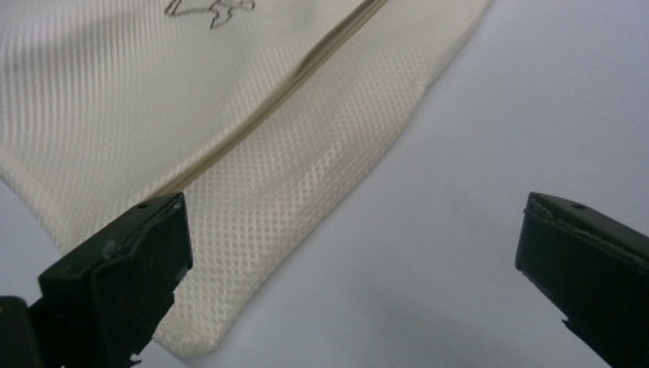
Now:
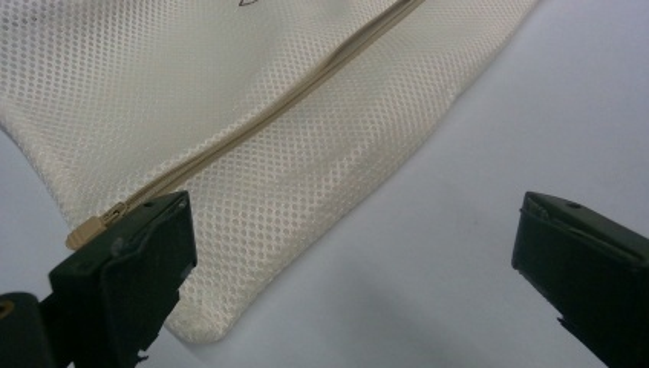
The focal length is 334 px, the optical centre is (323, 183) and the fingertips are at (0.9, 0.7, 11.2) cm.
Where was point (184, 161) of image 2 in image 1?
[165, 184]
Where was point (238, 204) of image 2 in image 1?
[219, 218]
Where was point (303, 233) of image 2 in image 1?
[285, 239]
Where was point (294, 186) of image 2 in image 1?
[272, 194]
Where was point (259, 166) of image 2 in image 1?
[238, 179]
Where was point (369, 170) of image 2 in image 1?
[345, 170]
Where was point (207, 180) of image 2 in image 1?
[189, 198]
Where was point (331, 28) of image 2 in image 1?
[299, 38]
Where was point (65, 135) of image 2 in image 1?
[53, 173]
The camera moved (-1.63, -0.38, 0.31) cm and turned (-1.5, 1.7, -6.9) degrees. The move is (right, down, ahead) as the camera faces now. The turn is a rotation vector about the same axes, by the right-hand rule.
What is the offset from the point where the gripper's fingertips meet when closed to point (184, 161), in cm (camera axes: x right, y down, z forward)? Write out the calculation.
Match in image 1: (165, 184)
Lens distortion: small
Without the rotation = (165, 184) rotated by (1.5, -1.7, 6.9) degrees = (154, 155)
Shift in x = 154 - 184 = -30 px
Pixels from centre = 154 - 323 = -169 px
Depth = (focal length * move right - pixels from centre * move ahead) / shift = (334 * (-1.63) - (-169) * 0.31) / (-30) = (-544.42 - (-52.39)) / (-30) = -492.03 / (-30) = 16.4 cm
Right of the camera = (x - centre x) * depth / focal length = (184 - 323) * 16.4 / 334 = -6.8 cm
Down from the camera = (y - centre y) * depth / focal length = (161 - 183) * 16.4 / 334 = -1.1 cm
From the fingertips = (right, down, depth) - fingertips = (-6.8, -1.1, 16.4) - (0.9, 0.7, 11.2) = (-7.7, -1.8, 5.2) cm
Between the fingers? no
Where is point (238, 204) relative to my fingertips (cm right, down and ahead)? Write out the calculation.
Match in image 1: (219, 218)
Lens distortion: small
Without the rotation = (219, 218) rotated by (1.5, -1.7, 6.9) degrees = (205, 196)
Shift in x = 205 - 238 = -33 px
Pixels from centre = 205 - 323 = -118 px
Depth = (focal length * move right - pixels from centre * move ahead) / shift = (334 * (-1.63) - (-118) * 0.31) / (-33) = (-544.42 - (-36.58)) / (-33) = -507.84 / (-33) = 15.4 cm
Right of the camera = (x - centre x) * depth / focal length = (238 - 323) * 15.4 / 334 = -3.9 cm
Down from the camera = (y - centre y) * depth / focal length = (204 - 183) * 15.4 / 334 = 1.0 cm
From the fingertips = (right, down, depth) - fingertips = (-3.9, 1.0, 15.4) - (0.9, 0.7, 11.2) = (-4.8, 0.3, 4.2) cm
Between the fingers? no
